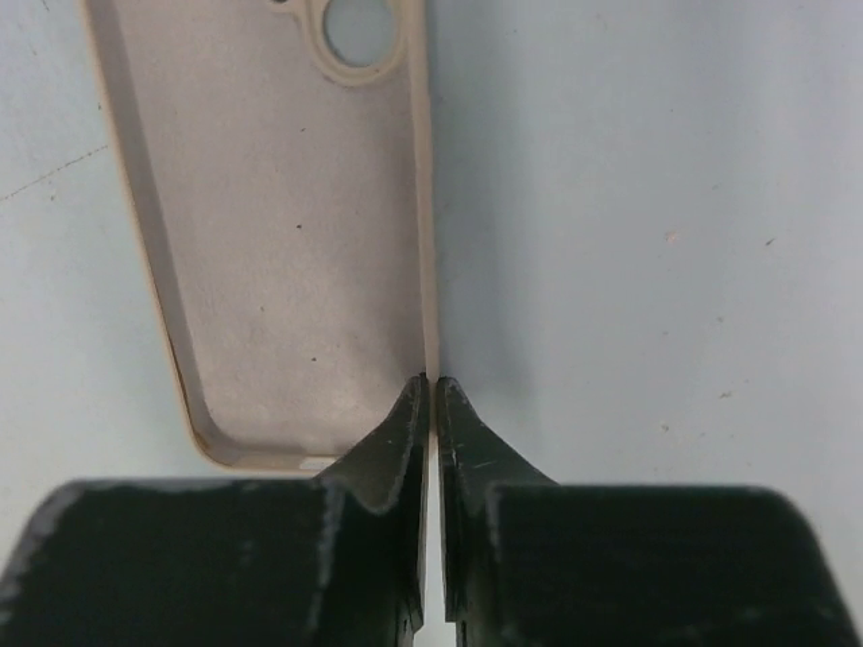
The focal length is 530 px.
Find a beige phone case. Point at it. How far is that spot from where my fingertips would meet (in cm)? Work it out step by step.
Where the fingertips would meet: pixel (433, 386), depth ≈ 14.9 cm
Beige phone case: pixel (277, 161), depth ≈ 13.4 cm
Ahead = object depth - fingertip depth = 13.4 - 14.9 = -1.5 cm
Right of the fingertips ≈ -4.0 cm
Down from the fingertips ≈ -5.9 cm
Distance = √(ahead² + right² + down²) = √((-1.5)² + (-4.0)² + (-5.9)²) = 7.3 cm
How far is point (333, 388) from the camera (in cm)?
15.7
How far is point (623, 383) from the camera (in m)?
0.146
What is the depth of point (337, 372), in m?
0.155
